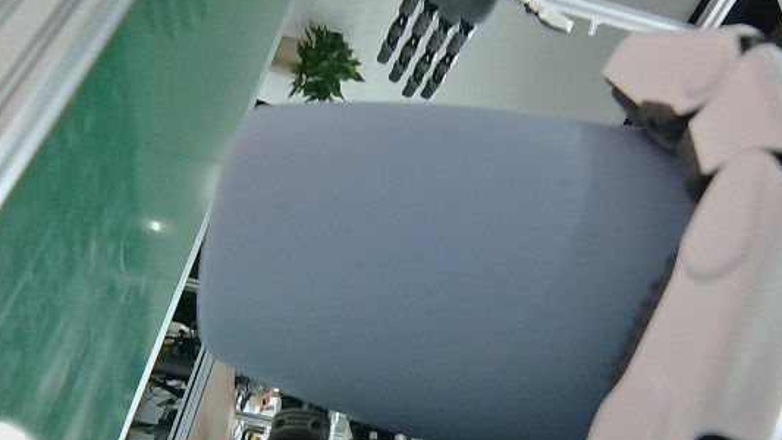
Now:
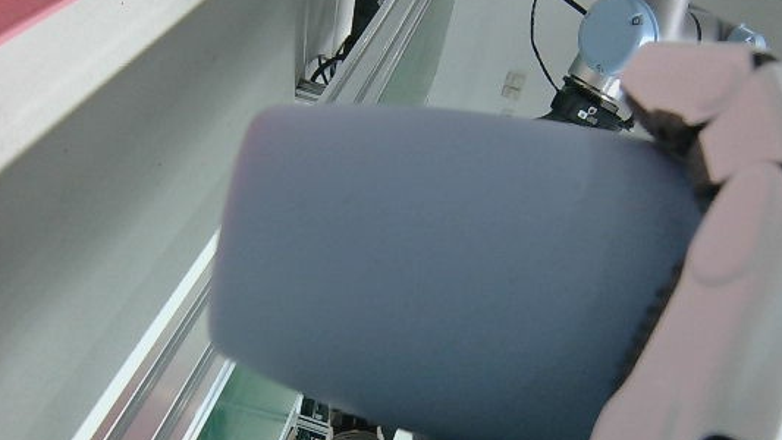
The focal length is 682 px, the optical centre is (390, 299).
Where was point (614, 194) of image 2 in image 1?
moved
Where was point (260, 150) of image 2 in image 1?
moved
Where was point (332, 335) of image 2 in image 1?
moved
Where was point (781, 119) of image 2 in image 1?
moved
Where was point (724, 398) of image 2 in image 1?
moved
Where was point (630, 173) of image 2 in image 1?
moved
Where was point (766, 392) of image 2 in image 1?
moved
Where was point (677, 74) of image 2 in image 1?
moved
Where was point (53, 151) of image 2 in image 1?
out of view
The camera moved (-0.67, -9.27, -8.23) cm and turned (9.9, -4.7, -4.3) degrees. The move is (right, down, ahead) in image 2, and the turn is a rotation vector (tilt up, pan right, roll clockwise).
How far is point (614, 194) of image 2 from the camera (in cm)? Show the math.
Match in image 1: it moved, so can't triangulate
Depth ≈ 10.9 cm
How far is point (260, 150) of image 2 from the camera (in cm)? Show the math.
Match in image 1: it moved, so can't triangulate
Depth ≈ 12.1 cm
